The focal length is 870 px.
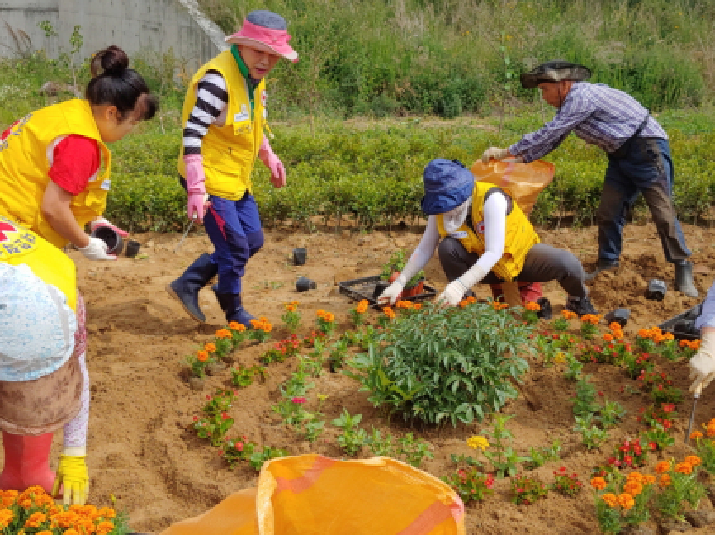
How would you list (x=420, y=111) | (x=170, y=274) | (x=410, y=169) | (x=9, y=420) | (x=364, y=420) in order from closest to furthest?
1. (x=9, y=420)
2. (x=364, y=420)
3. (x=170, y=274)
4. (x=410, y=169)
5. (x=420, y=111)

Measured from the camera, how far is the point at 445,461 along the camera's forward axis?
376 centimetres

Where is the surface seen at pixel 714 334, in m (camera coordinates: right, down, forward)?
(1.63, 0.31, 3.93)

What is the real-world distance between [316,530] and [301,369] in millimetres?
2087

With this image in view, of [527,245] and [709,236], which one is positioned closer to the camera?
[527,245]

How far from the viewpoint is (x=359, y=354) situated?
471cm

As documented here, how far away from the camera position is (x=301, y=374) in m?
4.34

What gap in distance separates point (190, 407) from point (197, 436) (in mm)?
309

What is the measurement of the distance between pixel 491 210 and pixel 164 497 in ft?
7.47

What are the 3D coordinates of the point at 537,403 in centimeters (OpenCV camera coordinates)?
(89, 67, 426)

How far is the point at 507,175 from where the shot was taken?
5.73 m

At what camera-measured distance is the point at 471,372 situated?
3.93m

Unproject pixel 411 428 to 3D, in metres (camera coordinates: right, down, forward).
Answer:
(0.25, 0.75, 4.06)

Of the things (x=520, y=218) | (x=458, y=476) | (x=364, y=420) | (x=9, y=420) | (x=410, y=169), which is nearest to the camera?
(x=9, y=420)

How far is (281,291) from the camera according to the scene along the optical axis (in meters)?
6.00

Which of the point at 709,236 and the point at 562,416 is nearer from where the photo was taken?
the point at 562,416

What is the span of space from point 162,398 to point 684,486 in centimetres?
249

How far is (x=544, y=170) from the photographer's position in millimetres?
5772

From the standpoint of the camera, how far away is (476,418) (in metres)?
4.05

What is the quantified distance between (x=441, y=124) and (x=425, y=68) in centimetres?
157

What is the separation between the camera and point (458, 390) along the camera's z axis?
13.1 feet

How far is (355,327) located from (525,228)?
1.16 metres

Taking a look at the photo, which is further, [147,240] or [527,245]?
[147,240]
